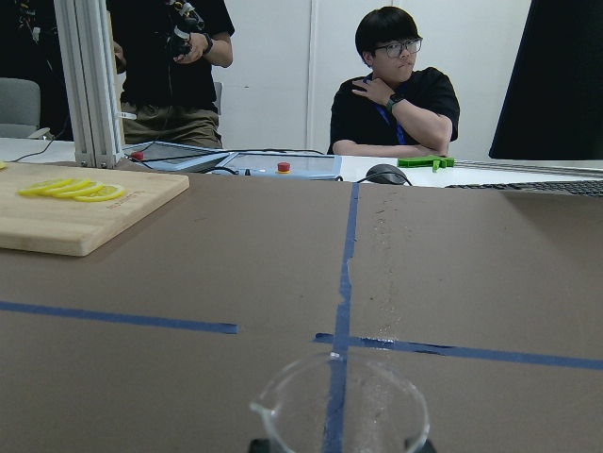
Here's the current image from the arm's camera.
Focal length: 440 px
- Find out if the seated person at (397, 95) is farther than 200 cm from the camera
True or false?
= False.
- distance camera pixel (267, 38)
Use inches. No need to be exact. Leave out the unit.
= 94
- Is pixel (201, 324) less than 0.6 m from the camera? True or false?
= True.
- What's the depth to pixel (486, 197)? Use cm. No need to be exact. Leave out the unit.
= 61
